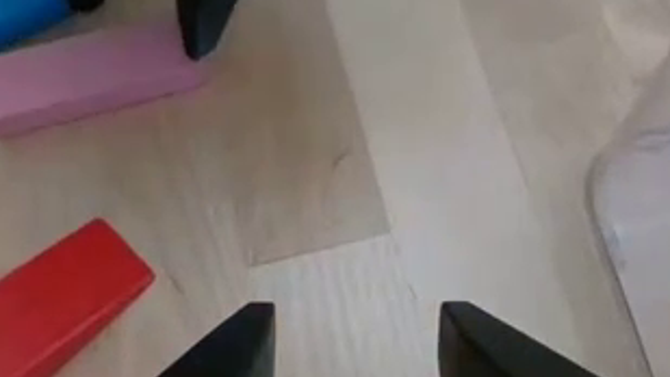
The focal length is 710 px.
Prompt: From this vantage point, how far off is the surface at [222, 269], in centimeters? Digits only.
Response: 22

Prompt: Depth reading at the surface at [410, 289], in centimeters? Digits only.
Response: 22

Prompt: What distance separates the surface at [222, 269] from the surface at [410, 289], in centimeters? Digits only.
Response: 6

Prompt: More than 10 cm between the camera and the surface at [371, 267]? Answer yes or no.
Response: yes

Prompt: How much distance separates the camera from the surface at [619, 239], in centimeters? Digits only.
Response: 23

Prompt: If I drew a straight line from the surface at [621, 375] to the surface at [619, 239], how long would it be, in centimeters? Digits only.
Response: 4

